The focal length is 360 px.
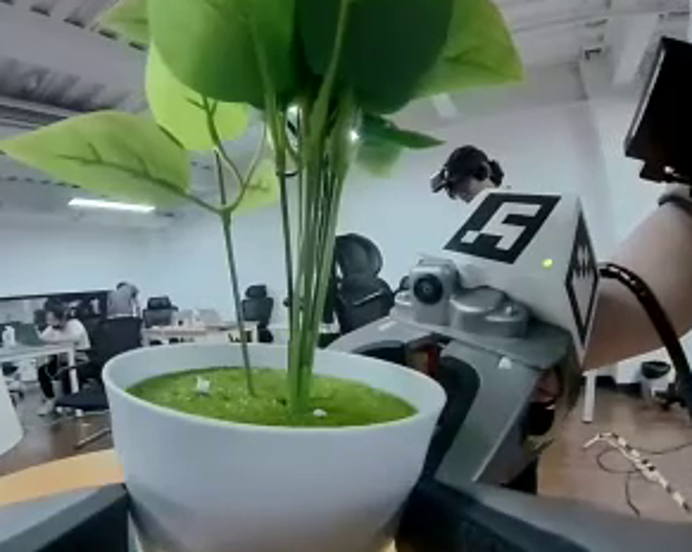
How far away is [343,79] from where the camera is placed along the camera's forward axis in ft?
0.358

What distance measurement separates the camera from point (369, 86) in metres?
0.112

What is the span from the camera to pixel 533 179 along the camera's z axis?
3.423 m

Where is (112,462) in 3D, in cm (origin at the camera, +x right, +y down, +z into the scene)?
(-46.8, 38.8, 57.8)

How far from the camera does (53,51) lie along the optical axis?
5.281 ft

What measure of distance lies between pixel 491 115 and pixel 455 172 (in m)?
2.634

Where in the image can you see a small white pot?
(272,488)

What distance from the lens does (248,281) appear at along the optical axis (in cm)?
482.2

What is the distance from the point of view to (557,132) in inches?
130.27

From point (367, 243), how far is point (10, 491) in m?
1.156

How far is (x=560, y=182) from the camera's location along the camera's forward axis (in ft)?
10.971

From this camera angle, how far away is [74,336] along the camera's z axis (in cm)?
285.4

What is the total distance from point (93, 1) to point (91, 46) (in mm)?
308

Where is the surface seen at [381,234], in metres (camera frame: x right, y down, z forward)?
(0.398, -0.461, 4.042)
